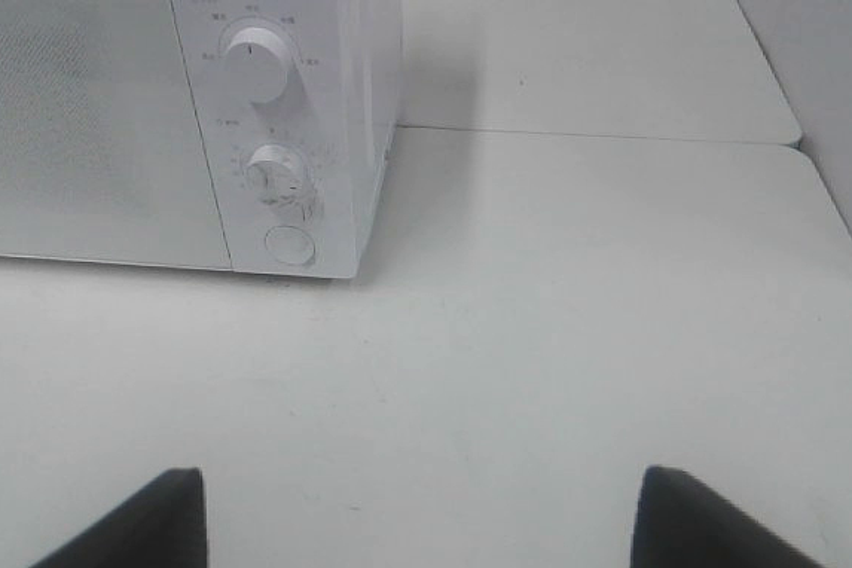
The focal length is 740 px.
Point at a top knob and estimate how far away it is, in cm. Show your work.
Pixel: (260, 60)
Opposite edges: (232, 76), (288, 48)
Size in pixels = sqrt((288 - 232)**2 + (76 - 48)**2) = 63 px
Physical size ~ 3.5 cm
Depth = focal length * physical size / size in pixels = 740 * 3.5 / 63 = 41.1 cm
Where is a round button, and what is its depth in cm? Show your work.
Pixel: (290, 244)
Opposite edges: (266, 246), (314, 246)
Size in pixels = 314 - 266 = 48 px
Physical size ~ 3.4 cm
Depth = focal length * physical size / size in pixels = 740 * 3.4 / 48 = 52.4 cm
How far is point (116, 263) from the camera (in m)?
0.56
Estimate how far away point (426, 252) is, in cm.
59.5
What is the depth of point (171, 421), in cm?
47.5
